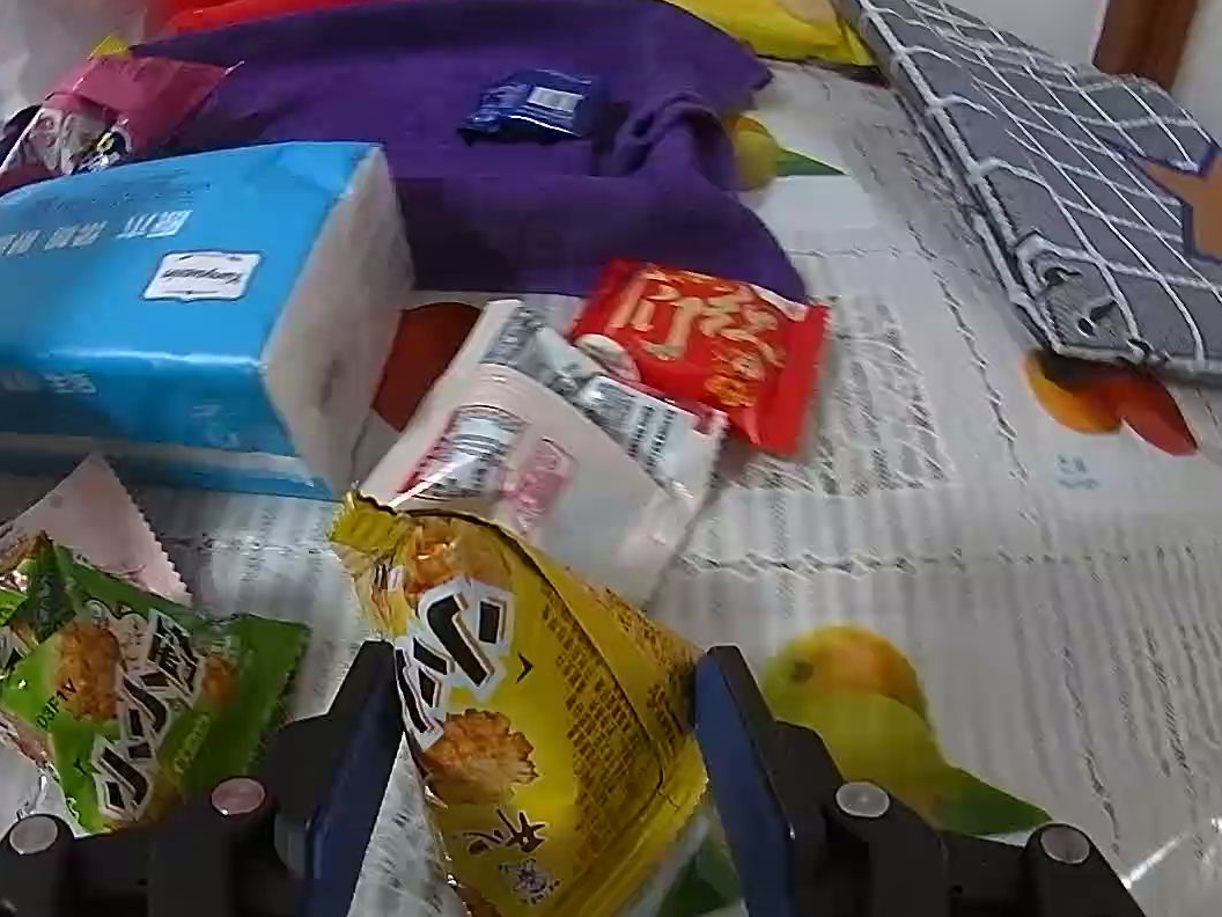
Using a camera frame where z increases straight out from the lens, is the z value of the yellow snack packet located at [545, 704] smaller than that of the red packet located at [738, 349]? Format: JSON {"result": "yes"}
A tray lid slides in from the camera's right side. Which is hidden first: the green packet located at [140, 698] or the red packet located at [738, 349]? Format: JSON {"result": "the red packet"}
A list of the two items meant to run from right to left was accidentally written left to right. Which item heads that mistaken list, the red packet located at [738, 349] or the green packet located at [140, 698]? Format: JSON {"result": "the green packet"}
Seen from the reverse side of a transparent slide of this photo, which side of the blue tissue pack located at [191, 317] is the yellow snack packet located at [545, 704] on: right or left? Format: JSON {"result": "left"}
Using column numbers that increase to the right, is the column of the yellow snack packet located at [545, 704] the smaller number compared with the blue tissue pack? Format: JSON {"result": "no"}
